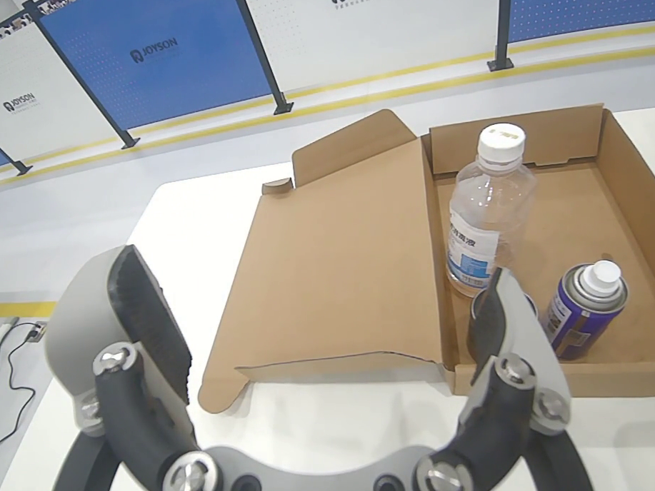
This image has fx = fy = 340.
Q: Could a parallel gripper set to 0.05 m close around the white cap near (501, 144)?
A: Yes
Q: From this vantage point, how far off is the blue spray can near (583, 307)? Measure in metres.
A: 0.236 m
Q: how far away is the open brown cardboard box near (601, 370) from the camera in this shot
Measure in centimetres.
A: 23.5 cm
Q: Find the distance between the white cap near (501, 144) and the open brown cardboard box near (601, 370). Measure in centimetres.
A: 17.7 cm
